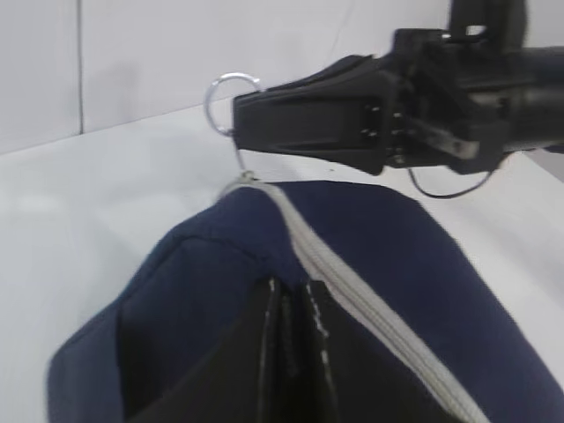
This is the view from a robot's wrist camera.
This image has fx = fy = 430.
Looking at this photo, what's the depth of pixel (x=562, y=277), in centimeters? 54.8 centimeters
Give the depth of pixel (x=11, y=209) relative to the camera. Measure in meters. 0.395 meters
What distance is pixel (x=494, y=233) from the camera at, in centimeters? 57.0 centimeters
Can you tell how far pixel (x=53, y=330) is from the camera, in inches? 13.1 inches
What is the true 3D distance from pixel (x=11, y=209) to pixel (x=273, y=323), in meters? 0.388 meters
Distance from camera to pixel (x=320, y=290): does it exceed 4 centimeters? yes
